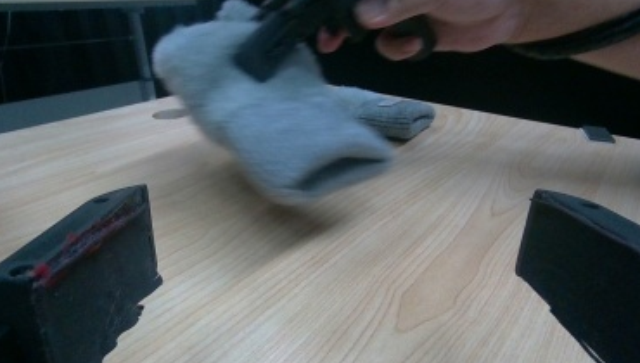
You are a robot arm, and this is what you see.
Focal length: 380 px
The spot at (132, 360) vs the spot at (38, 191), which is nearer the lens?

The spot at (132, 360).

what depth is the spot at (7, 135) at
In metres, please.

Approximately 0.406 meters.

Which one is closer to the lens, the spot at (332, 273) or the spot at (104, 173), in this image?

The spot at (332, 273).

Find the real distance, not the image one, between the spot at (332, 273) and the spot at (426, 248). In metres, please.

Approximately 0.061 meters.

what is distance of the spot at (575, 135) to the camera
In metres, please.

Approximately 0.401 meters.

